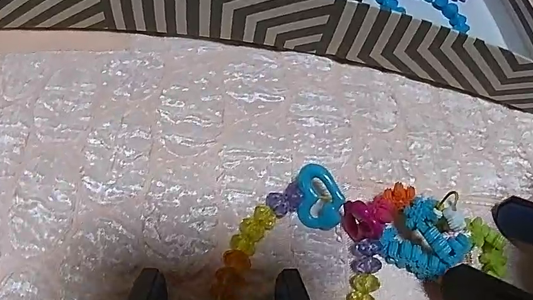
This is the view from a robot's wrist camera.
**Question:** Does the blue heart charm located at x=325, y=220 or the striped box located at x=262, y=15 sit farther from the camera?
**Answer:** the striped box

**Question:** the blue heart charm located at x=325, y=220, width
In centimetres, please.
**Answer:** 1.5 cm

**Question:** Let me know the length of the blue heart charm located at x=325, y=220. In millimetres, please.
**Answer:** 23 mm

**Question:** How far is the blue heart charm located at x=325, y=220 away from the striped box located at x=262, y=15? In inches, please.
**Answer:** 3.5 in

